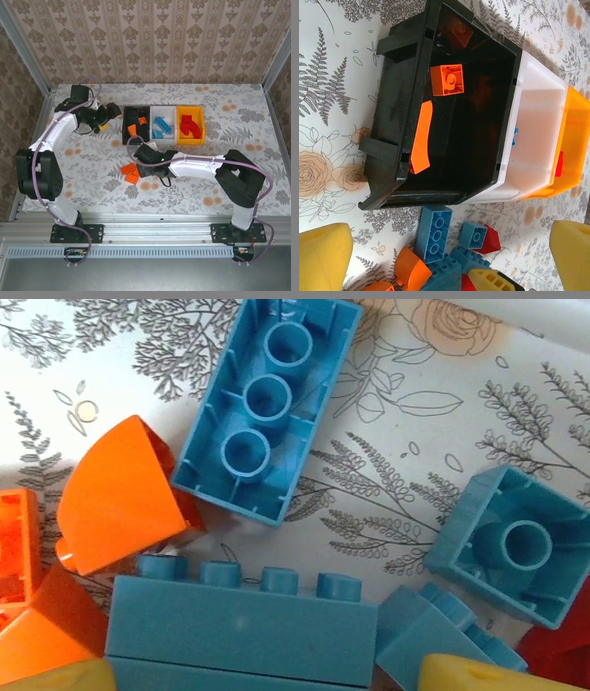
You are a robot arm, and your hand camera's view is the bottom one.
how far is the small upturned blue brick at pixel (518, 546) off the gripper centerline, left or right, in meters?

0.070 m right

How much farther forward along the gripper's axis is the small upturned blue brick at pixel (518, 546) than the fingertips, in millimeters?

29 mm

